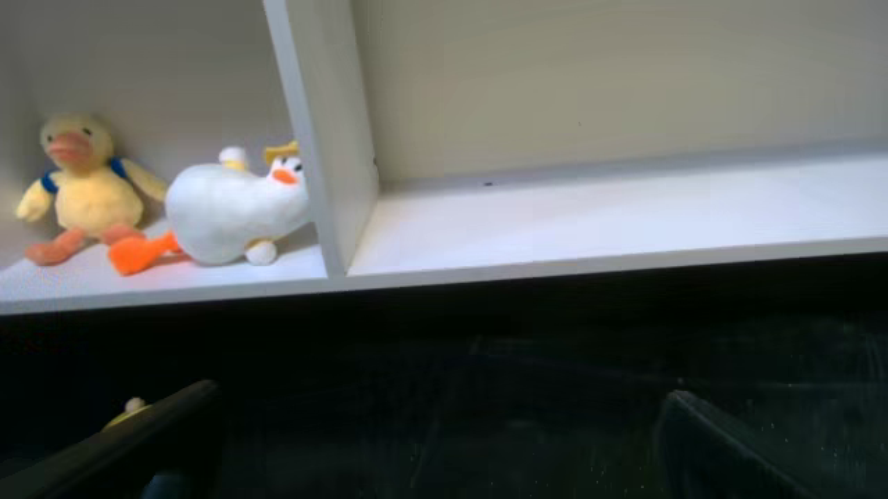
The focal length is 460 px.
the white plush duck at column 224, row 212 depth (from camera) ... 32.8 centimetres
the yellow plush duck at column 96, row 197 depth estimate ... 40.0 centimetres
